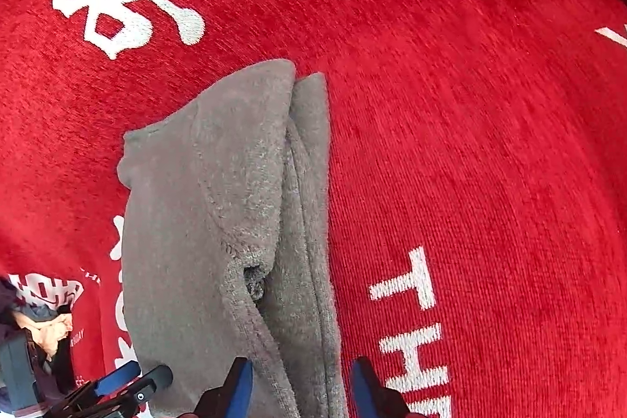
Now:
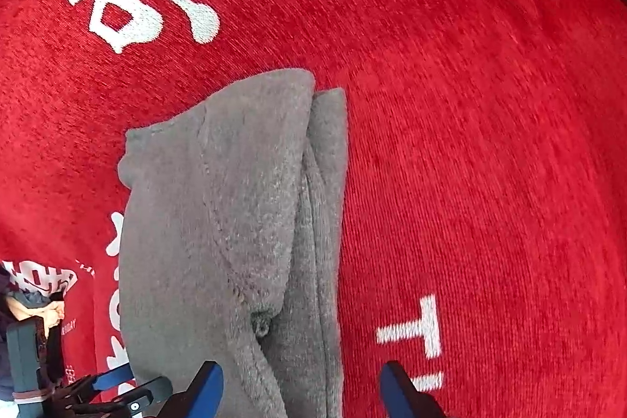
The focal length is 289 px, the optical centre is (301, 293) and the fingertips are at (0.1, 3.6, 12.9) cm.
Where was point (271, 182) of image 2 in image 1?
[257, 154]
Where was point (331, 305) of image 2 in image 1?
[321, 262]
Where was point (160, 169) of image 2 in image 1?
[157, 165]
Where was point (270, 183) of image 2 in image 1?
[256, 155]
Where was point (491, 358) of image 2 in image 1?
[487, 305]
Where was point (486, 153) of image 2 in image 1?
[460, 114]
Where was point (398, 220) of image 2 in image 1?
[381, 181]
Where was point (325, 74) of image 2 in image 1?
[306, 63]
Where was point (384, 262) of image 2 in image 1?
[371, 221]
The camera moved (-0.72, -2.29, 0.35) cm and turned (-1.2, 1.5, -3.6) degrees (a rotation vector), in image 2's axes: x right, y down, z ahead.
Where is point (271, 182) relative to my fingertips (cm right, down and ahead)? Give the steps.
Match in image 1: (257, 154)
Lens distortion: too large to triangulate
Depth ≈ 14.0 cm
Right of the camera ≈ -1.5 cm
Down from the camera ≈ -5.6 cm
From the fingertips = (right, down, depth) - fingertips = (-1.5, -5.6, 14.0) - (0.1, 3.6, 12.9) = (-1.6, -9.2, 1.1) cm
Would the fingertips close on that exact spot? no
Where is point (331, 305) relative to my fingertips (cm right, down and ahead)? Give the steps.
Match in image 1: (321, 262)
Lens distortion: small
Without the rotation = (321, 262) rotated by (1.2, -1.5, 3.6) degrees = (316, 257)
Disparity in y = 257 - 305 = -48 px
Pixels from centre = 257 - 293 = -36 px
Depth = (focal length · move down - pixels from centre · move ahead) / disparity = (289 · (-2.29) - (-36) · 0.35) / (-48) = (-661.81 - (-12.6)) / (-48) = -649.21 / (-48) = 13.5 cm
Right of the camera = (x - centre x) · depth / focal length = (331 - 301) · 13.5 / 289 = 1.4 cm
Down from the camera = (y - centre y) · depth / focal length = (305 - 293) · 13.5 / 289 = 0.6 cm
From the fingertips = (right, down, depth) - fingertips = (1.4, 0.6, 13.5) - (0.1, 3.6, 12.9) = (1.3, -3.0, 0.6) cm
Would the fingertips close on that exact spot? no
